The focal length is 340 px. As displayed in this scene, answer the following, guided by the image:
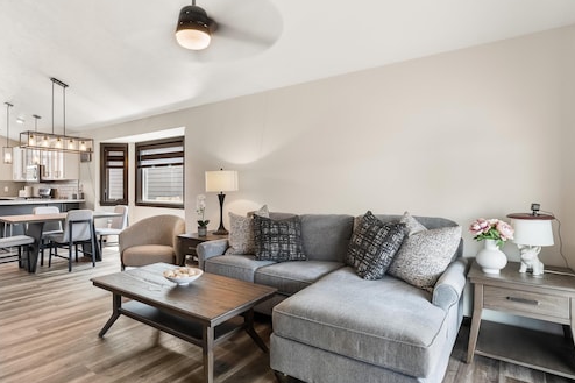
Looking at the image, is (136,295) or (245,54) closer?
(136,295)

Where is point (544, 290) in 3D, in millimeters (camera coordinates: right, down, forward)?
(1569, 605, 2307)

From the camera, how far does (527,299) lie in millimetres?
2354

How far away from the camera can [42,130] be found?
6.94 metres

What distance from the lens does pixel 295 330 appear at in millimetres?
2053

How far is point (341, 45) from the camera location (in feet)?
10.4

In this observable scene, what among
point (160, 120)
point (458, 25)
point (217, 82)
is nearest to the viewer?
point (458, 25)

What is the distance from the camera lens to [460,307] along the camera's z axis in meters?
2.76

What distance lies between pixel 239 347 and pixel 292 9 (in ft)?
8.86

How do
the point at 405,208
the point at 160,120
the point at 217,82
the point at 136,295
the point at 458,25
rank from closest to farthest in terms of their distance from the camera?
the point at 136,295 → the point at 458,25 → the point at 405,208 → the point at 217,82 → the point at 160,120

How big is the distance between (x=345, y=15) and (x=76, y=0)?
7.92ft

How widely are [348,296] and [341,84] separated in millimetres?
2291

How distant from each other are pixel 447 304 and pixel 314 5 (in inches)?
91.0

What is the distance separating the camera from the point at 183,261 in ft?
13.1

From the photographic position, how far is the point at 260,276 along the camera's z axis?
300 cm

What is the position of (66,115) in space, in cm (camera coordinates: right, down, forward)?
(-413, -141, 591)

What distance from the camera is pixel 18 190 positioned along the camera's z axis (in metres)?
8.38

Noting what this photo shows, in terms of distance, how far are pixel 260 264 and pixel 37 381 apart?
1779 millimetres

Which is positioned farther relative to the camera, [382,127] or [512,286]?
[382,127]

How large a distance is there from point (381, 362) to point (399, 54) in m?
2.60

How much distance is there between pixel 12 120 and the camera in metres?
6.60

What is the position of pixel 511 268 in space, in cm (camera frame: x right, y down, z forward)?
(165, 57, 275)

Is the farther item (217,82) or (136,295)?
(217,82)
